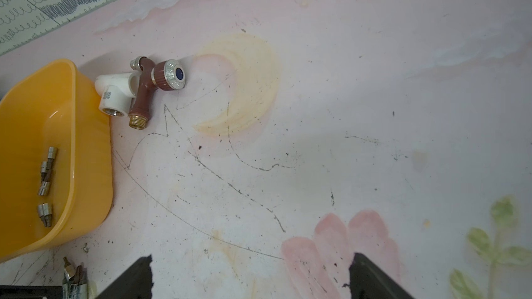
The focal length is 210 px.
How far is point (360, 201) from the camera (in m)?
0.205
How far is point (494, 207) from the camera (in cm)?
17.6
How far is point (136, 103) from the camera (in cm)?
30.0
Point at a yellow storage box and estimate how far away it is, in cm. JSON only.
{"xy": [91, 145], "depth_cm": 27.4}
